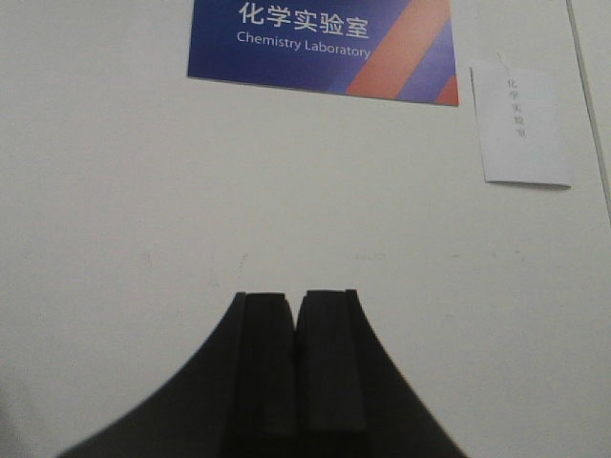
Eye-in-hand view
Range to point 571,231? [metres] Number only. 1.06
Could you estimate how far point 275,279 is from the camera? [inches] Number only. 36
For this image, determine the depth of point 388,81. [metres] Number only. 1.07
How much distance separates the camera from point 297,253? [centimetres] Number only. 93
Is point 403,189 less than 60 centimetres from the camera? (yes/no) no
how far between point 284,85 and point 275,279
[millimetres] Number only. 421
